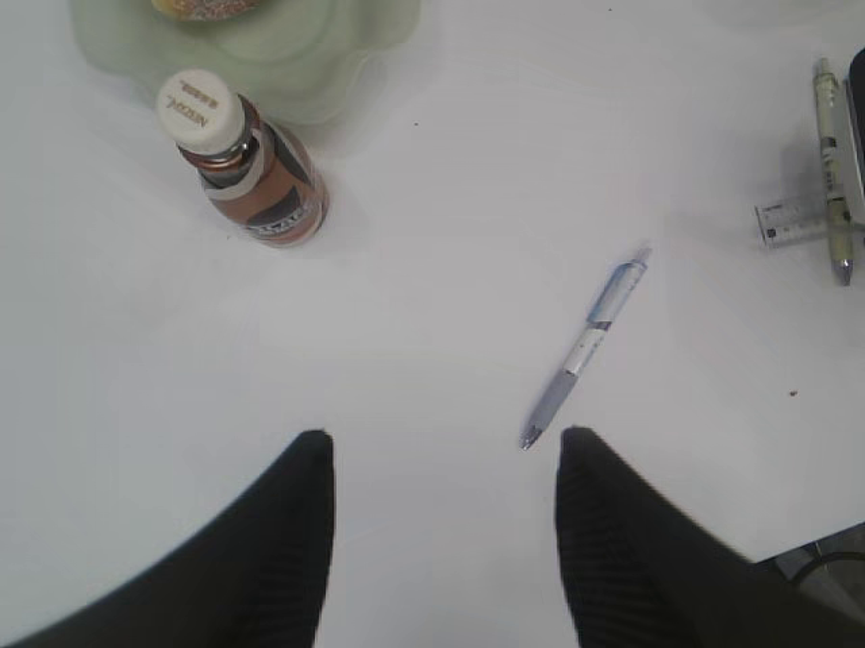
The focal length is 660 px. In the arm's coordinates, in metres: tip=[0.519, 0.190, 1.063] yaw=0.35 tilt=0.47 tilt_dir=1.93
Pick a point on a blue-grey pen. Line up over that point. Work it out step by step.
Blue-grey pen: pixel (626, 276)
Going straight down, the gripper lands at: (440, 401)
Error right in the picture ≈ 0.116 m
Error up in the picture ≈ 0.080 m
Picture right, in the arm's axes = (cos(yaw), sin(yaw)) = (cos(0.35), sin(0.35)) = (0.939, 0.343)
Picture up, in the arm's axes = (-sin(yaw), cos(yaw)) = (-0.343, 0.939)
Move = error right × picture right + error up × picture up = 0.116 × (0.939, 0.343) + 0.080 × (-0.343, 0.939) = (0.081, 0.115) m
New position = tip + move = (0.519, 0.190) + (0.081, 0.115) = (0.600, 0.305) m
Length of the move = √(0.081² + 0.115²) = 0.141 m
Lined up to begin with (within 0.02 m)? 0.141 ≥ 0.02, so no
